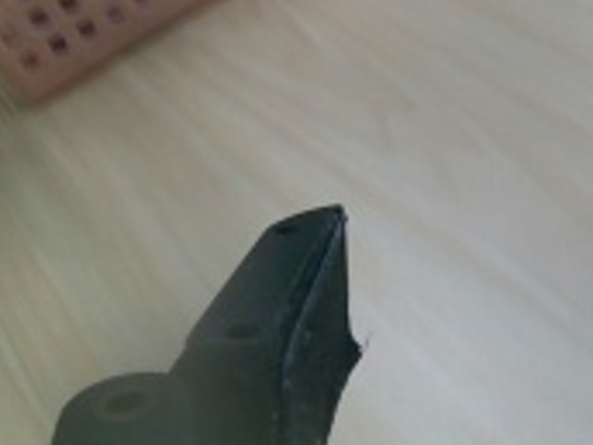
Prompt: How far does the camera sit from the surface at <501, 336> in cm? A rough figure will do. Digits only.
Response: 22

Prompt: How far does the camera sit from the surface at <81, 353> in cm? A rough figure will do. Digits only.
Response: 29

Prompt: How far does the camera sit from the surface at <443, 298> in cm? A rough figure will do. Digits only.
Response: 24

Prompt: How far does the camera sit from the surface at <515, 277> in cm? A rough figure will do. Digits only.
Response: 24

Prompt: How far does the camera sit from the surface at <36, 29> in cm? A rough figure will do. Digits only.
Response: 38

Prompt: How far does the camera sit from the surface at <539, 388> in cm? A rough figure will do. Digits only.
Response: 21

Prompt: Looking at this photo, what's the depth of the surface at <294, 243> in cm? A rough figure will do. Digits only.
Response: 10

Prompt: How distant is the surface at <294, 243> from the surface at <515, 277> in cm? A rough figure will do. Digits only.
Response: 16

